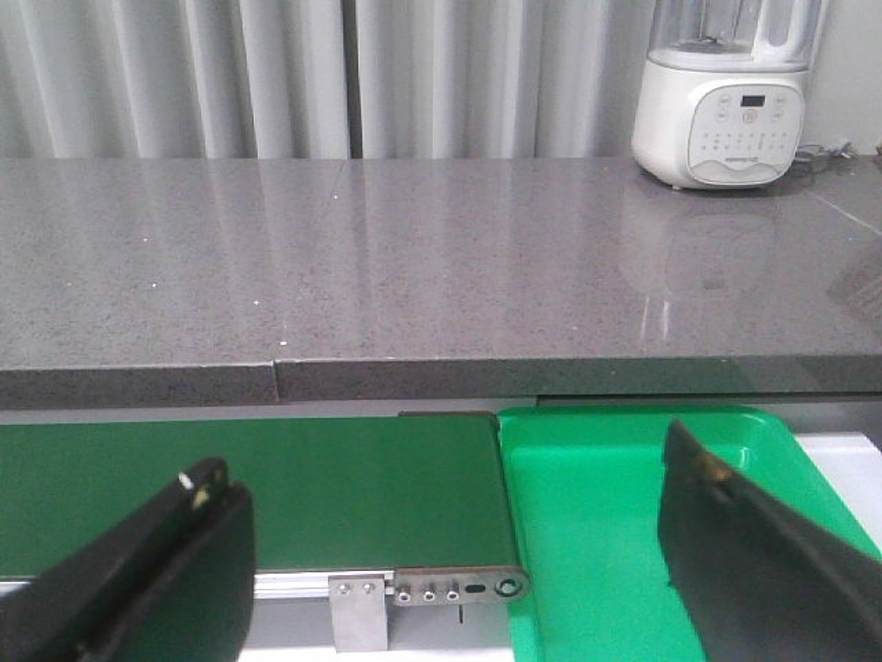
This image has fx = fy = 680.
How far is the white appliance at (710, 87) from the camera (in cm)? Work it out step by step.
Real span ≈ 21.1 cm
Opposite edges: (644, 76), (804, 103)
Span in the image = √((804 - 644)² + (103 - 76)²) = 162 px
Depth = focal length · real span / span in the image = 680 · 21.1 / 162 = 88.6 cm
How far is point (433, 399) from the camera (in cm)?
59.3
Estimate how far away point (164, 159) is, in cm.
112.7
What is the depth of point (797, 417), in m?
0.631
